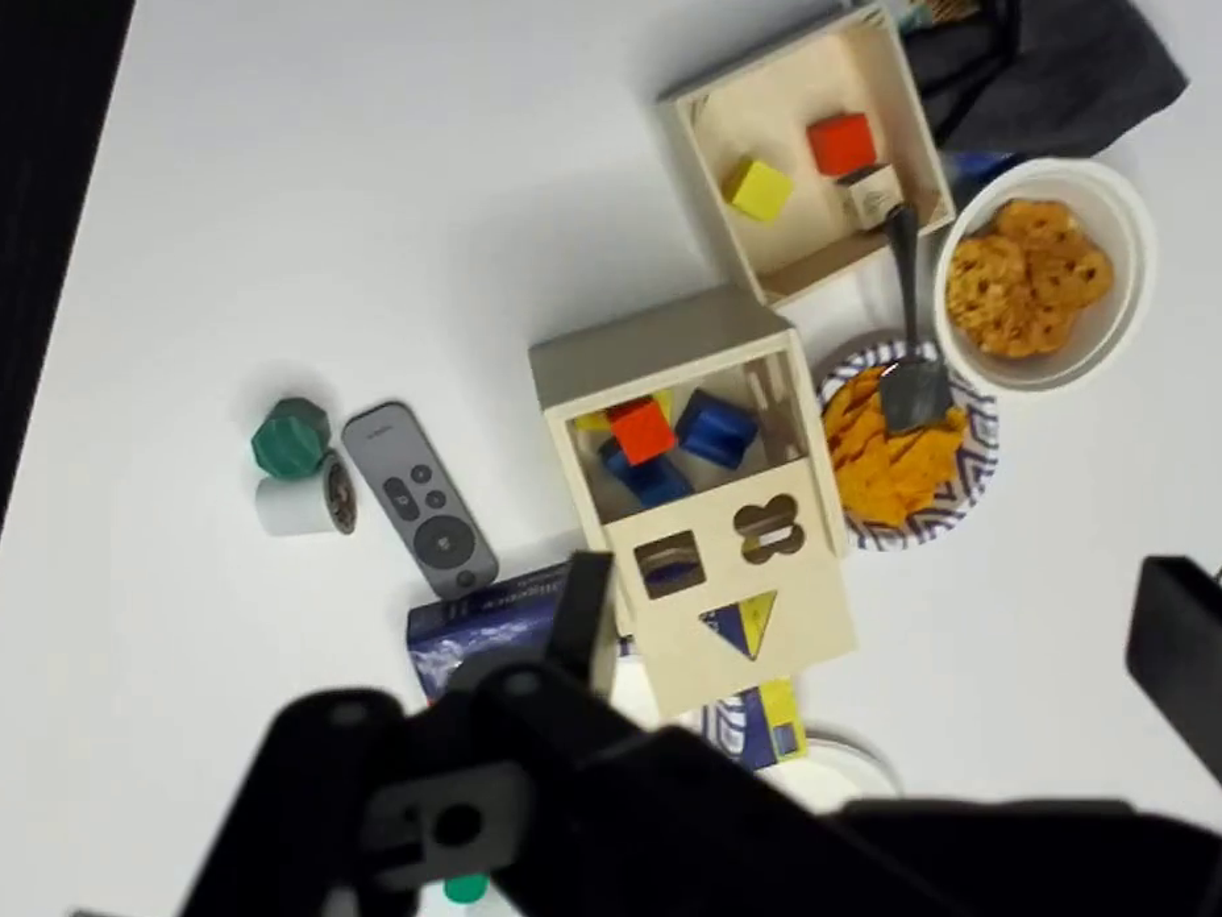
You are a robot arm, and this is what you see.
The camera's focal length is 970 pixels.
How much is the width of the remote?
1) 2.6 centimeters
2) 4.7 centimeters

2) 4.7 centimeters

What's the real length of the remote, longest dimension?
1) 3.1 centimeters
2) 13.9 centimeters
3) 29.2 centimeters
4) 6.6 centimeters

2) 13.9 centimeters

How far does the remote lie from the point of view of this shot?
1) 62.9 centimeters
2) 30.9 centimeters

1) 62.9 centimeters

